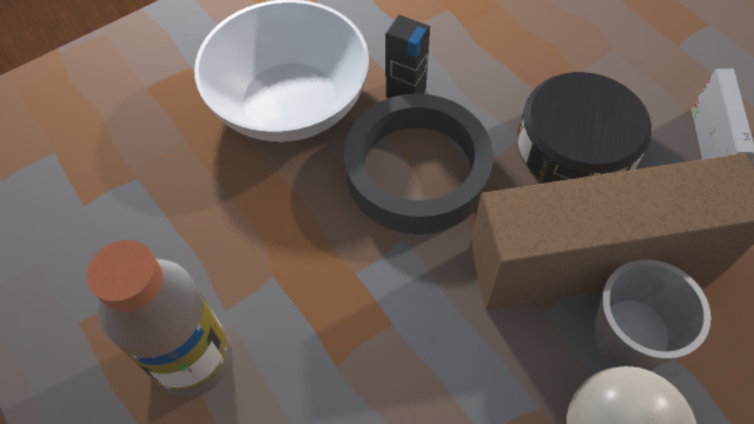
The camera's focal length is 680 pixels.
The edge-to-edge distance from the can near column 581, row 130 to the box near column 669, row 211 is 2.3cm.
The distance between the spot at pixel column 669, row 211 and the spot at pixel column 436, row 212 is 13.6cm.
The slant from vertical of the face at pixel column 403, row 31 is 89°.
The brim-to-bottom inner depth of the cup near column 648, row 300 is 3.8cm.
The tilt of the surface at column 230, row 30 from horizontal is 76°.
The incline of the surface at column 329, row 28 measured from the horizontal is 66°.
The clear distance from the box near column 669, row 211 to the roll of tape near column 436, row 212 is 1.9cm.
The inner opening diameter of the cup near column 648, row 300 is 5.1cm.
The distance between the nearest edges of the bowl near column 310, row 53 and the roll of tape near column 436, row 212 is 0.8cm.
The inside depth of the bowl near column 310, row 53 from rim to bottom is 3.9cm.
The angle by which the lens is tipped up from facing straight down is 30°.
